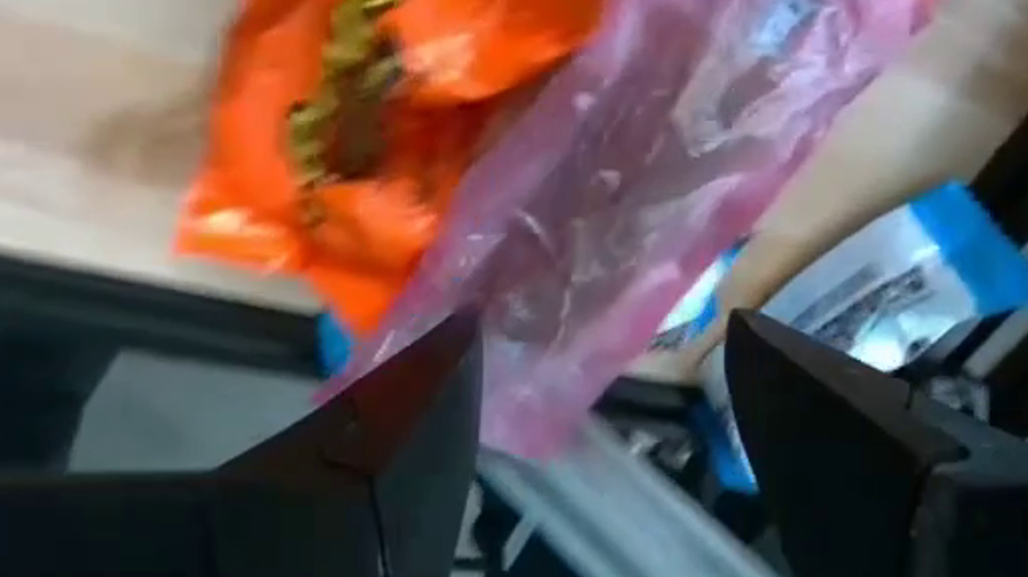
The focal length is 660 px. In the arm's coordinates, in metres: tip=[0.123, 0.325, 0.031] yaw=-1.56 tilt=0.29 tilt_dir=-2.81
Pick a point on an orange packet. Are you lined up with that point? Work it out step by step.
Orange packet: at (359, 105)
Spot straight below the gripper: (584, 208)
Gap right in the image ≈ -0.039 m
Gap up in the image ≈ 0.036 m
Image right, in the arm's axes = (cos(yaw), sin(yaw)) = (cos(-1.56), sin(-1.56)) = (0.011, -1.000)
Image up, in the arm's axes = (-sin(yaw), cos(yaw)) = (1.000, 0.011)
Move = gap right × image right + gap up × image up = -0.039 × (0.011, -1.000) + 0.036 × (1.000, 0.011) = (0.036, 0.039) m
Goal = tip + move = (0.123, 0.325) + (0.036, 0.039) = (0.159, 0.364) m
Distance to move = √(0.036² + 0.039²) = 0.053 m
Lined up (within 0.02 m)? 0.053 ≥ 0.02, so no
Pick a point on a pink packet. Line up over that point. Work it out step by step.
Pink packet: at (701, 206)
Spot straight below the gripper: (584, 208)
Gap right in the image ≈ 0.013 m
Gap up in the image ≈ 0.021 m
Image right, in the arm's axes = (cos(yaw), sin(yaw)) = (cos(-1.56), sin(-1.56)) = (0.011, -1.000)
Image up, in the arm's axes = (-sin(yaw), cos(yaw)) = (1.000, 0.011)
Move = gap right × image right + gap up × image up = 0.013 × (0.011, -1.000) + 0.021 × (1.000, 0.011) = (0.021, -0.013) m
Goal = tip + move = (0.123, 0.325) + (0.021, -0.013) = (0.144, 0.312) m
Distance to move = √(0.021² + (-0.013)²) = 0.025 m
Lined up already (within 0.02 m)? 0.025 ≥ 0.02, so no
